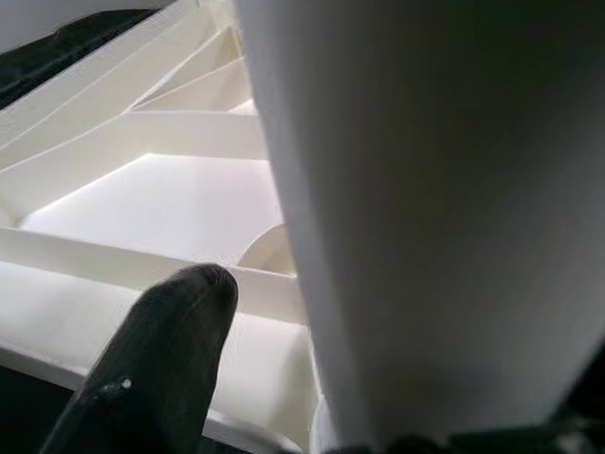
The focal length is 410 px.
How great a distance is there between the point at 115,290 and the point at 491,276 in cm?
15.3

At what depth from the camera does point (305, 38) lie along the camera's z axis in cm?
8.8

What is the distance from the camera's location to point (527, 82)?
0.08 m

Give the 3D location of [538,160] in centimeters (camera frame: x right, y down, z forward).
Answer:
(5.0, -1.4, 8.4)

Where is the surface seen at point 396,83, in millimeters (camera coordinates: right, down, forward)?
(18, -27, 76)

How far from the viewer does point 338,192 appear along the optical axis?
0.09 metres

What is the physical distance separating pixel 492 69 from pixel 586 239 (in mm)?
37

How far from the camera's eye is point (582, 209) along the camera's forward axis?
0.261 feet

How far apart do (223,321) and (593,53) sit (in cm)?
9.2

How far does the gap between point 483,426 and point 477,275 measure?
0.090 ft

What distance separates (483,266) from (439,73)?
0.04 m

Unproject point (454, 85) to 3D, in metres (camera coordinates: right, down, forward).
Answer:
(0.028, -0.026, 0.073)

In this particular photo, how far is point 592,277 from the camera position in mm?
75

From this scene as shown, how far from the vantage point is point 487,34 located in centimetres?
7.2

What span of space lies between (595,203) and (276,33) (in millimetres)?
78

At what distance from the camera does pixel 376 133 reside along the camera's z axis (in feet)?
0.27

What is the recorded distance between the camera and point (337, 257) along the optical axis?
0.322ft

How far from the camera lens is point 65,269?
188 mm
